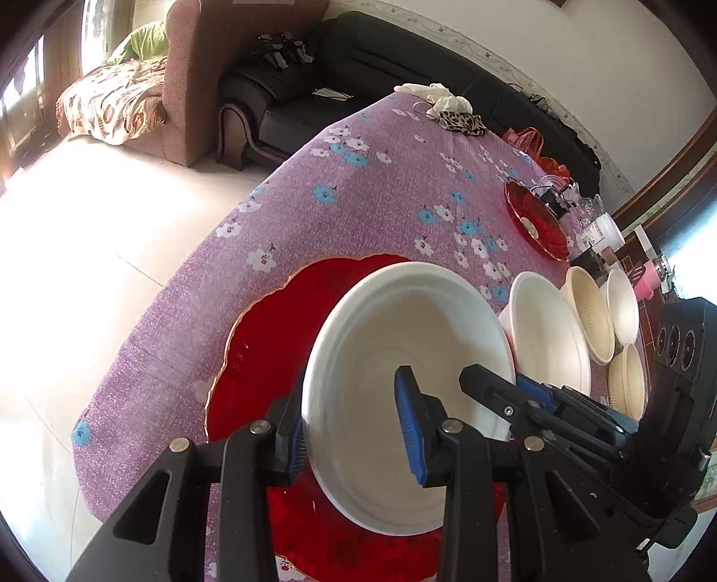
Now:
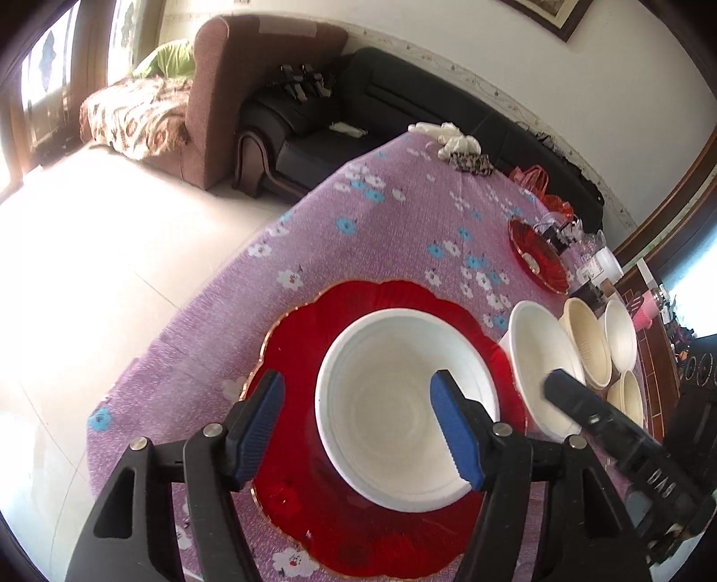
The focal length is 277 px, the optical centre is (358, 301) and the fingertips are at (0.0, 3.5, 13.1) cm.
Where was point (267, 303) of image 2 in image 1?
[237, 290]
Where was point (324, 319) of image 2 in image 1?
[297, 306]
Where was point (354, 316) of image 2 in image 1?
[334, 300]
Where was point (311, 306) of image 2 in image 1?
[281, 292]
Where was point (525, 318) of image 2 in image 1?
[526, 290]
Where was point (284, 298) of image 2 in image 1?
[255, 282]
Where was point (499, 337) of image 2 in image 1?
[499, 310]
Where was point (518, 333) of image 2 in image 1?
[519, 306]
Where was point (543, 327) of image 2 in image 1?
[545, 299]
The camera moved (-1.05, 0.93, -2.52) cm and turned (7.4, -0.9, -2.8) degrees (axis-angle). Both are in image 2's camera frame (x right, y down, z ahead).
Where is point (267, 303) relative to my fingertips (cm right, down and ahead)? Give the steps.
Same point in image 1: (237, 290)
Lens distortion: too large to triangulate
Depth ≈ 19.7 cm
Right of the camera ≈ -6.7 cm
Down from the camera ≈ 0.2 cm
Offset = (right, down, depth) - fingertips = (-6.7, 0.2, 19.7) - (0.0, 3.5, 13.1) = (-6.7, -3.3, 6.6) cm
If I closed now, would that point be between the fingertips? no
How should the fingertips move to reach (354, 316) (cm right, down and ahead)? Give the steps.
Same point in image 1: (334, 300)
Lens distortion: small
Corrected for the turn = (334, 300) rotated by (-7.4, 0.9, 2.8) degrees = (337, 335)
Disparity in y = 335 - 316 = 19 px
Pixels from centre = 335 - 301 = 34 px
Depth = (focal length · move down - pixels from centre · move ahead) / disparity = (277 · 0.93 - 34 · (-2.52)) / 19 = (257.61 - (-85.68)) / 19 = 343.29 / 19 = 18.1 cm
Right of the camera = (x - centre x) · depth / focal length = (354 - 358) · 18.1 / 277 = -0.3 cm
Down from the camera = (y - centre y) · depth / focal length = (316 - 301) · 18.1 / 277 = 1.0 cm
Offset = (right, down, depth) - fingertips = (-0.3, 1.0, 18.1) - (0.0, 3.5, 13.1) = (-0.3, -2.5, 5.0) cm
If I closed now, would that point be between the fingertips? no
